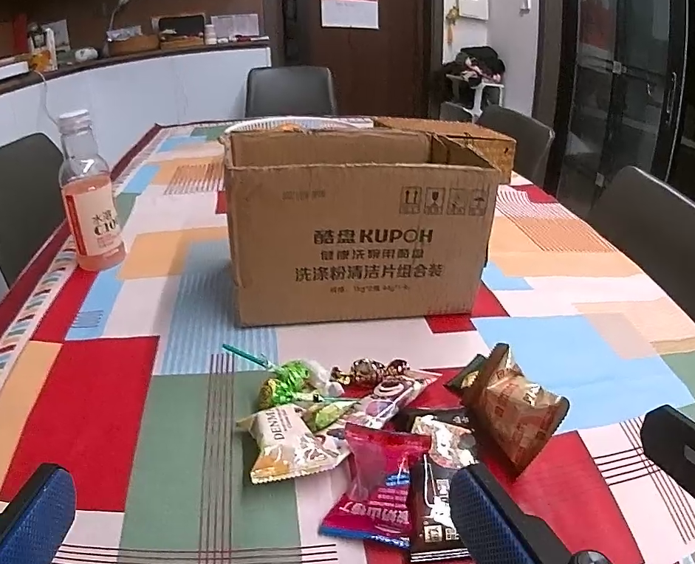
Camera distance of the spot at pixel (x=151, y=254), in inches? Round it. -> ~21 in
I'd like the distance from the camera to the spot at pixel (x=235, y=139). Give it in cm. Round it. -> ~44 cm
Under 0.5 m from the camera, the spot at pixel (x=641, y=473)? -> yes
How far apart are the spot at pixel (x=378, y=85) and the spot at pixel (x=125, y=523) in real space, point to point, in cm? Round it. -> ~272 cm
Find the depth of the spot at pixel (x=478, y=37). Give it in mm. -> ~2321 mm
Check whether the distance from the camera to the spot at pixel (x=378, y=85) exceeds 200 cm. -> yes
